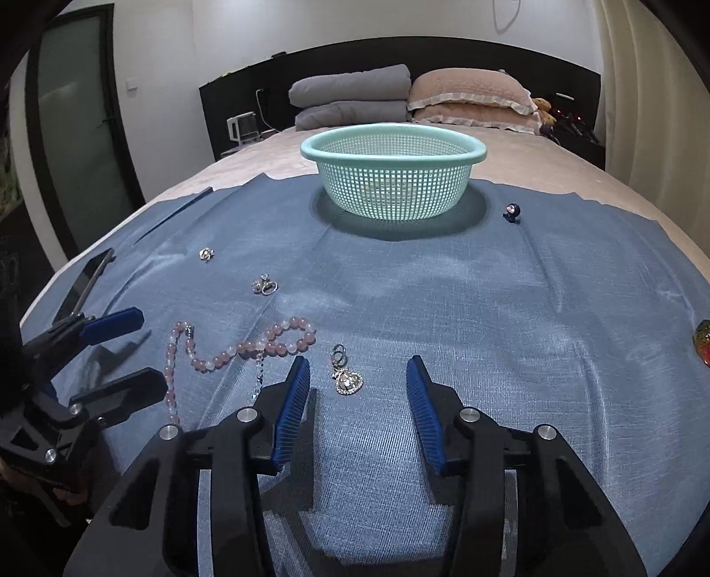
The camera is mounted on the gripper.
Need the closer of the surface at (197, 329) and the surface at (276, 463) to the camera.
The surface at (276, 463).
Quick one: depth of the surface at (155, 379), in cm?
Around 10 centimeters.
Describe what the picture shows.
Black grippers with blue-lined fingertips reach over a blue cloth spread on a bed, where a string of pink beads, small pieces of jewelry and a mint-green basket are laid out.
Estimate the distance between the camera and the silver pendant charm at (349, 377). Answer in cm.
Around 14 centimeters.
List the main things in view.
Basket, beads, small jewelry, blue cloth, bed, pillows, grippers
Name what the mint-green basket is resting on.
The blue cloth
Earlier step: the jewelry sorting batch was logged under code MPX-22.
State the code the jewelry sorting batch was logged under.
MPX-22
